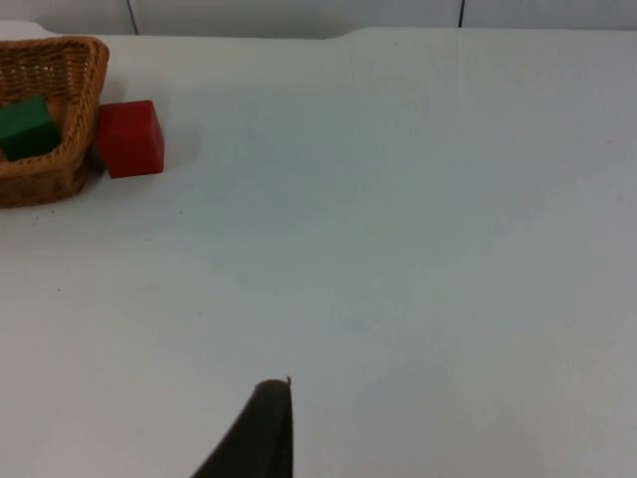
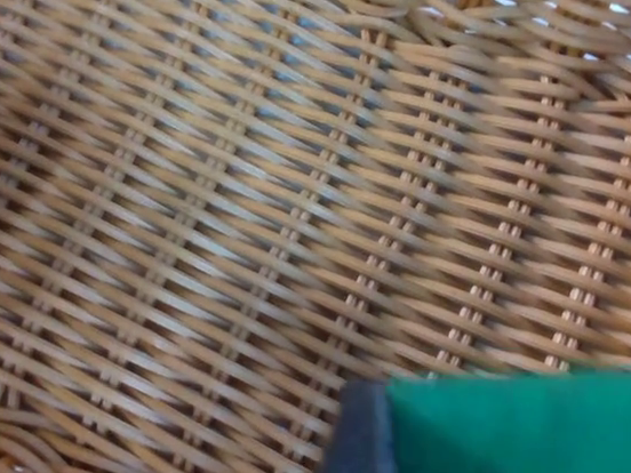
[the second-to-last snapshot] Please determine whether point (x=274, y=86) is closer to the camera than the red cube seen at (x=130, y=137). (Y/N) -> N
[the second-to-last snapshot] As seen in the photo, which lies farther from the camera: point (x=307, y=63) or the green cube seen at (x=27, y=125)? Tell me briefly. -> The farther one is point (x=307, y=63).
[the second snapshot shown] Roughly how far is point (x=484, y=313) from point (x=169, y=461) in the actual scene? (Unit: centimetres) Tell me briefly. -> roughly 8.2 cm
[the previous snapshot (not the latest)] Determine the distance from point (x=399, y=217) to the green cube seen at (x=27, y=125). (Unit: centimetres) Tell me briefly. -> About 33.0 cm.
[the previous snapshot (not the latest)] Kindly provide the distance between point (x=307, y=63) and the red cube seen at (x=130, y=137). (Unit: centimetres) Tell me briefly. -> They're about 23.9 cm apart.
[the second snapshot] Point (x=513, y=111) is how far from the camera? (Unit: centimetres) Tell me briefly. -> Its depth is about 17.4 cm.
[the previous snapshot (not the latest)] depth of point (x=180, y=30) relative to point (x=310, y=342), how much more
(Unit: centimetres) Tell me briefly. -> 30.8 cm.
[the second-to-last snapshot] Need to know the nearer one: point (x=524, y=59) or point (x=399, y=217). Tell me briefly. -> Point (x=399, y=217) sits closer.
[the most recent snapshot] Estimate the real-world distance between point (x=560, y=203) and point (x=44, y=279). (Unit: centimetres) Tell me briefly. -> Close to 12.8 cm.
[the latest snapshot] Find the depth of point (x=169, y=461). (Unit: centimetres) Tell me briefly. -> Estimated at 16.4 cm.
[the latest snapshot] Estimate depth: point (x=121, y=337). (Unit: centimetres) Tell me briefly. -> 17.1 cm or so.
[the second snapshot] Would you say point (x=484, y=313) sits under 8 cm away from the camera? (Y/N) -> N
